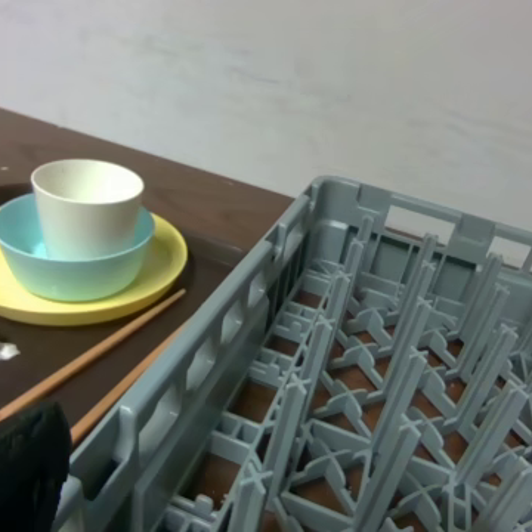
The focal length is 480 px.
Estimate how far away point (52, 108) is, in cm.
69.5
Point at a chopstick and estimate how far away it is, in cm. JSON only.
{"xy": [68, 371], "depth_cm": 30.5}
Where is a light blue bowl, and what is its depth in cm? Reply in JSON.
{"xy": [61, 280], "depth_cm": 34.4}
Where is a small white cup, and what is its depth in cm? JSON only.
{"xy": [74, 209], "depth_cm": 32.5}
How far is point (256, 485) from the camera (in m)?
0.169
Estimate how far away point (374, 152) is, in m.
0.579
